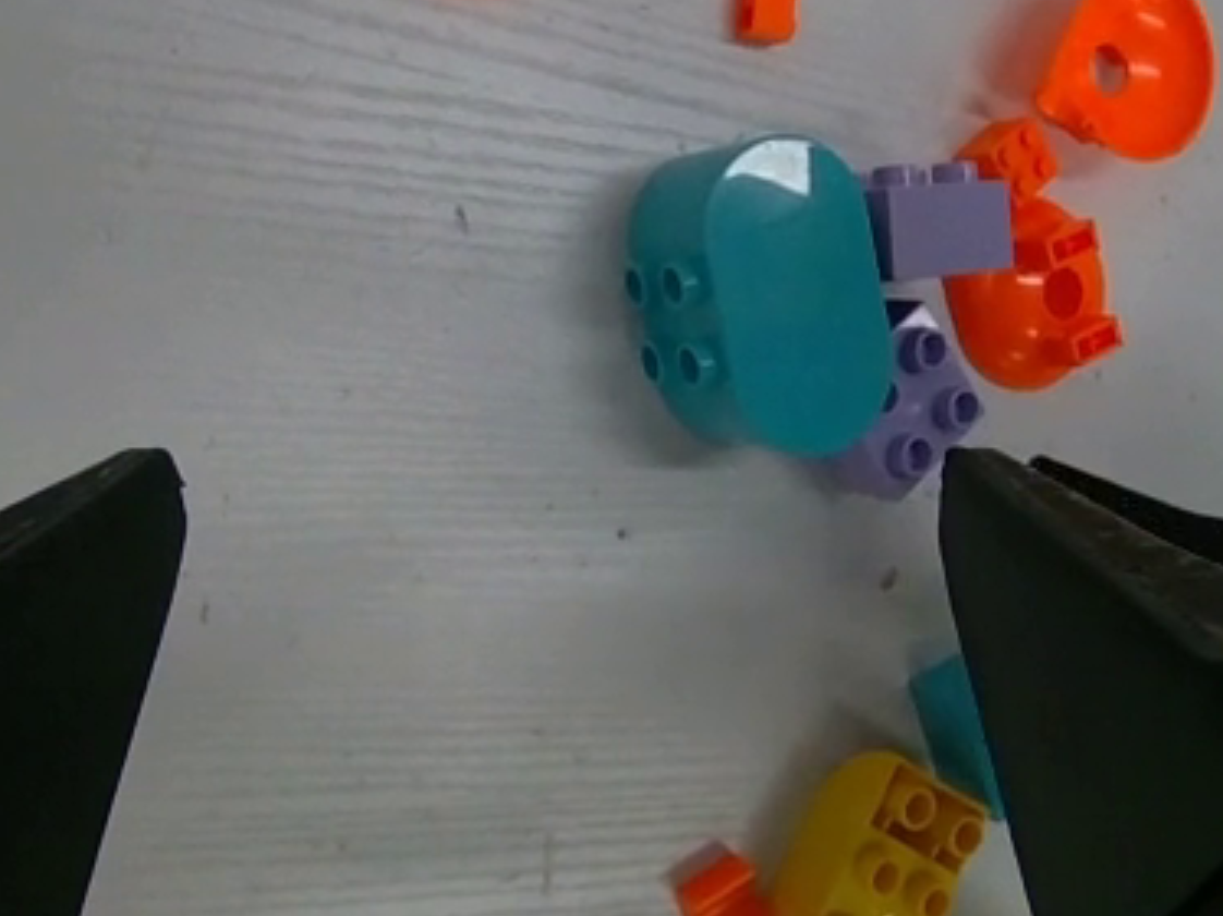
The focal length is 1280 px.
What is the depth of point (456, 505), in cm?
25.1
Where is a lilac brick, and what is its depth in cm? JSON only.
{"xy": [943, 220], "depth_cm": 26.3}
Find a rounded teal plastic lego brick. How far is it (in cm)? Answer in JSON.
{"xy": [757, 286], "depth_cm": 24.3}
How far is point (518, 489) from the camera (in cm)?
25.7
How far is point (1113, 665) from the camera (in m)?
0.101
